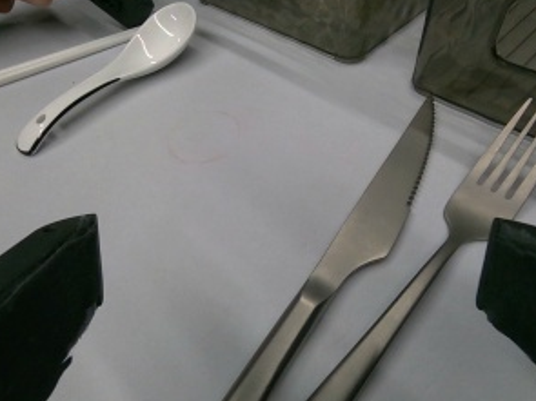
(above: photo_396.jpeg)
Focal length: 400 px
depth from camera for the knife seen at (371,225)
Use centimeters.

16.1

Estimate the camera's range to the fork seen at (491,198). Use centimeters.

16.4

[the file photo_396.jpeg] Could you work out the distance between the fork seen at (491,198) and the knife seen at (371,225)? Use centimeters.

5.0

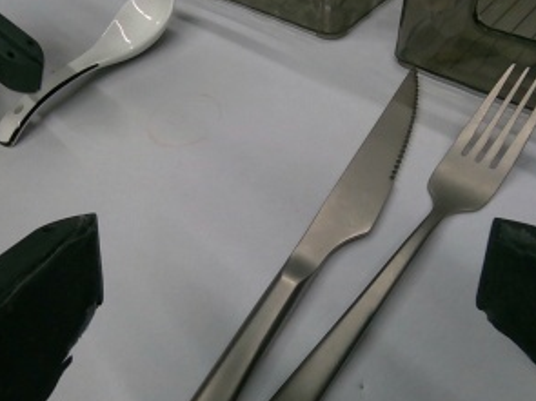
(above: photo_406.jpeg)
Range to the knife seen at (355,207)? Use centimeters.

15.6

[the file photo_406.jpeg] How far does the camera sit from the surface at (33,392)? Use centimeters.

6.1

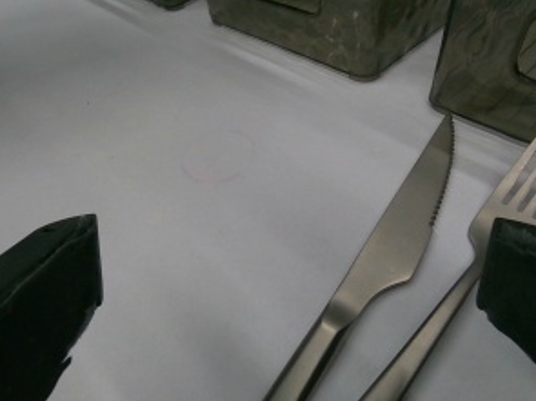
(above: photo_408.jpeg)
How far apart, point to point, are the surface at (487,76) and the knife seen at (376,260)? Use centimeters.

9.9

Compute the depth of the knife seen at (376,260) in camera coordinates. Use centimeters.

15.3

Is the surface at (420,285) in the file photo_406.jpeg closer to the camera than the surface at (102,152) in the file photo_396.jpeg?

yep

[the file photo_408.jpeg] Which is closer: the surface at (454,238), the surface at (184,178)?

surface at (454,238)

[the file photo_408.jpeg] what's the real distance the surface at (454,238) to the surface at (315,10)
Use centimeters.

14.4

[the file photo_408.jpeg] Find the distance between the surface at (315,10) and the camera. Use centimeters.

21.9

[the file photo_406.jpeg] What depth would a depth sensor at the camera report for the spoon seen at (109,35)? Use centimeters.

23.7

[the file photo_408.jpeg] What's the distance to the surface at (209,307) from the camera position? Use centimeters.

14.9

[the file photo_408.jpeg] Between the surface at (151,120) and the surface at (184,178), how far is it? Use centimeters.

5.5

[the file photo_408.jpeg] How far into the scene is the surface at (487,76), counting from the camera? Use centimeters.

17.9

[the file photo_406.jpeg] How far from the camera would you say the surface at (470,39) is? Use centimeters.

17.4

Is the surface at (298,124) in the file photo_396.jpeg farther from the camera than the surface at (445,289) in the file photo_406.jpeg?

yep

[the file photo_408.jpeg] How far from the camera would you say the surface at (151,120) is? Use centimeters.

22.7

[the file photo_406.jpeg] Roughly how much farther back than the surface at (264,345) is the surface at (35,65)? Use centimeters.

5.0

